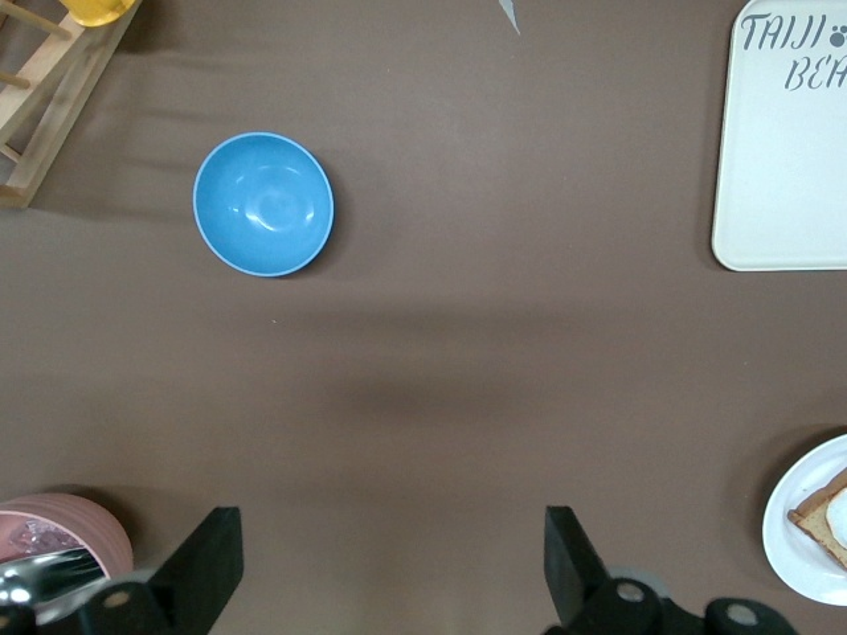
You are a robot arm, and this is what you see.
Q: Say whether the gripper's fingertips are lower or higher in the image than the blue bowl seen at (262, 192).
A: The gripper's fingertips are lower in the image.
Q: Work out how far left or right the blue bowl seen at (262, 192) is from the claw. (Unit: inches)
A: Laterally, the blue bowl seen at (262, 192) lies away from the gripper tips by 6.3 in to the left.
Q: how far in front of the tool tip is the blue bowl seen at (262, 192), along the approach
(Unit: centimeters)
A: The forward distance from the fingertips along the tool axis to the blue bowl seen at (262, 192) is 37.8 cm.
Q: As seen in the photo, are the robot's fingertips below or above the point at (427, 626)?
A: In the photo, the robot's fingertips are above the point at (427, 626).
